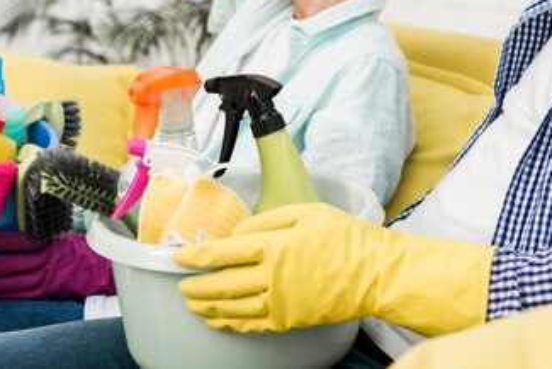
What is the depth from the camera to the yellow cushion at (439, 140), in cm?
172.7
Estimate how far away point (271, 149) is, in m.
1.212
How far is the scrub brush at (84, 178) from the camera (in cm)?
117.9
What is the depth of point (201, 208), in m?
1.113
